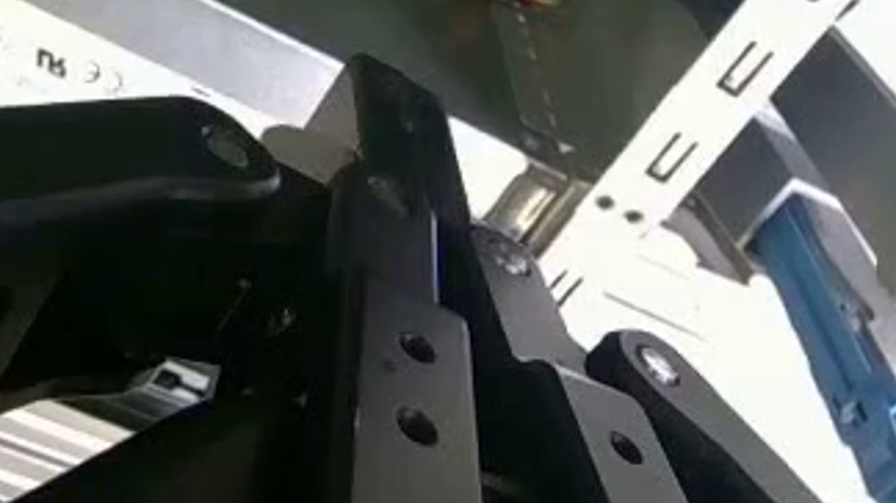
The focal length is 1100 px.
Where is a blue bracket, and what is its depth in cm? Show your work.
Pixel: (864, 396)
Edge pixels: (813, 380), (879, 349)
Apparent size = sqrt((879 - 813)^2 + (380 - 349)^2) = 73 px
Physical size ≈ 2.1 cm
Depth = focal length * physical size / apparent size = 1100 * 2.1 / 73 = 31.6 cm
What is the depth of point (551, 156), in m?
0.235
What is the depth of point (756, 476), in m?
0.101
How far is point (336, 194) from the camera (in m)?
0.116
